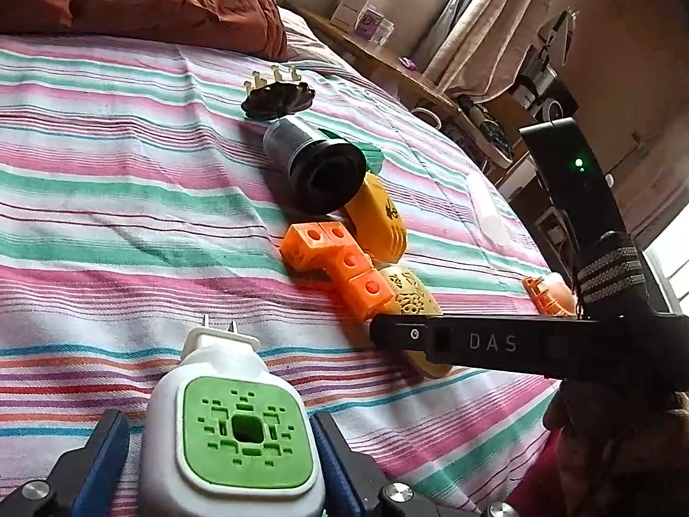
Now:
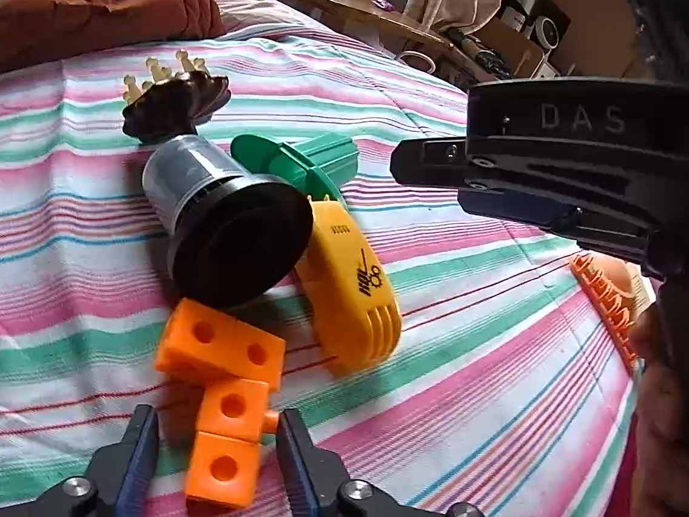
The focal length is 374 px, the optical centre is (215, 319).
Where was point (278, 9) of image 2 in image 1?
[326, 50]
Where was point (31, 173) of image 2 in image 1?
[176, 110]
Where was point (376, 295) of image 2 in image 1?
[396, 221]
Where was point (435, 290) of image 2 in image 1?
[422, 248]
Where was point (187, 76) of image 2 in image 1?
[297, 83]
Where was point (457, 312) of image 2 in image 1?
[435, 265]
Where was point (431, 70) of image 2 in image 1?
[438, 127]
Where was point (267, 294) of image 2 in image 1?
[329, 215]
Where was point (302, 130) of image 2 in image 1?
hidden
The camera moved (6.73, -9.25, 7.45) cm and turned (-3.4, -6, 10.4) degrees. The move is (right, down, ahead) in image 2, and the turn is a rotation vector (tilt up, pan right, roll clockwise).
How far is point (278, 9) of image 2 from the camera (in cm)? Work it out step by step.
In image 1: (326, 50)
Lens distortion: too large to triangulate
Estimated depth: about 39.6 cm
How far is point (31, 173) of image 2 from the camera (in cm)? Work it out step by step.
In image 1: (176, 110)
Lens distortion: too large to triangulate
Estimated depth: about 17.4 cm
